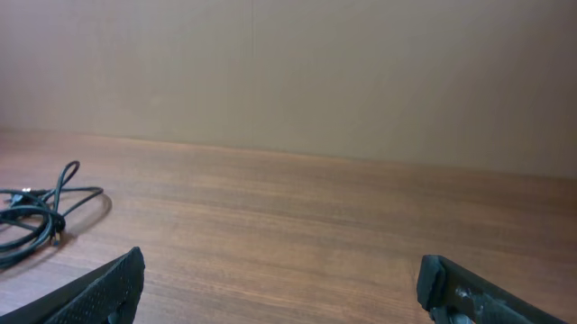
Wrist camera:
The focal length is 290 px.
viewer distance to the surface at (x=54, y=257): 35.0 centimetres.
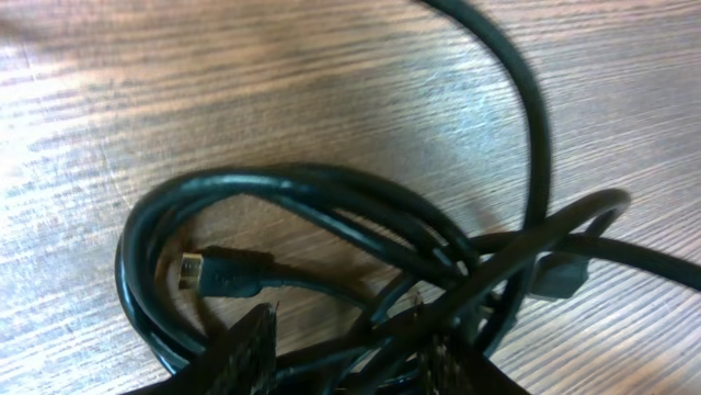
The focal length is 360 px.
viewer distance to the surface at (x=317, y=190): 11.8 centimetres.
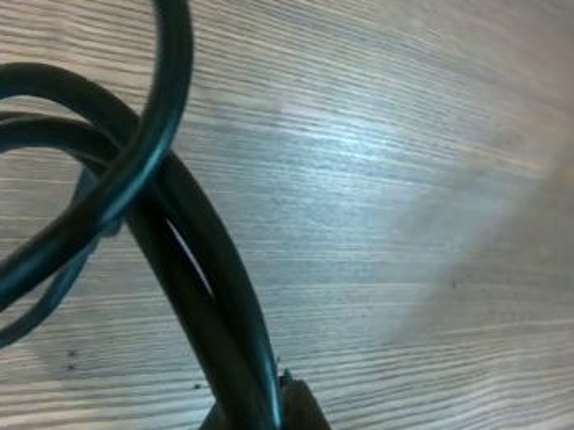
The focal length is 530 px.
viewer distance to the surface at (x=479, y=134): 34.3 centimetres.
